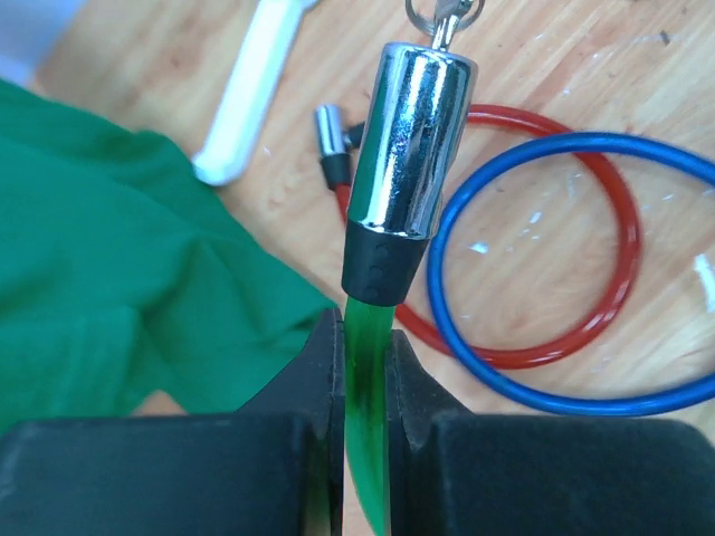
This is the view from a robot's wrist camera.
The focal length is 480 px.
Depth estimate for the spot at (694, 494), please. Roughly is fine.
approx. 3 cm
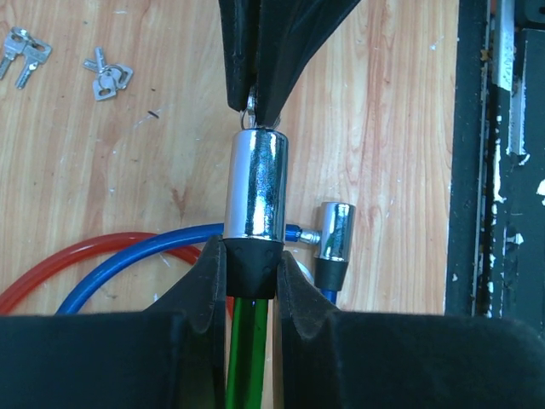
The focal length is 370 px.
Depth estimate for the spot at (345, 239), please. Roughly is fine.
approx. 25 cm
